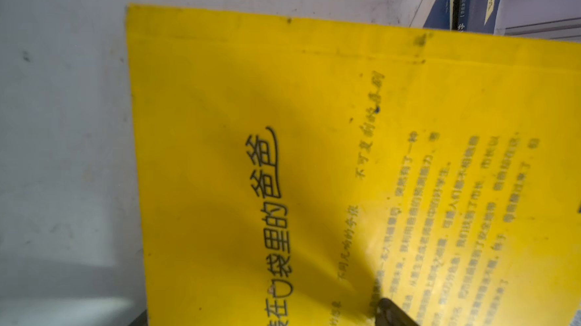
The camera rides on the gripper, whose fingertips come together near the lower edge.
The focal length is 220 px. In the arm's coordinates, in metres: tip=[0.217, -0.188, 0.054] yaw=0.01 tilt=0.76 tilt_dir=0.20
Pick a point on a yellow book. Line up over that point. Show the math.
Yellow book: at (361, 163)
Where the gripper would land: (273, 314)
Gap right in the image ≈ 0.026 m
Gap up in the image ≈ 0.060 m
Image right, in the arm's axes = (cos(yaw), sin(yaw)) = (cos(0.01), sin(0.01)) = (1.000, 0.010)
Image up, in the arm's axes = (-sin(yaw), cos(yaw)) = (-0.010, 1.000)
Move = gap right · image right + gap up · image up = 0.026 · (1.000, 0.010) + 0.060 · (-0.010, 1.000) = (0.025, 0.060) m
Target = tip + move = (0.217, -0.188) + (0.025, 0.060) = (0.242, -0.128) m
Length of the move = √(0.025² + 0.060²) = 0.065 m
Lined up before the move (within 0.02 m)? 0.065 ≥ 0.02, so no
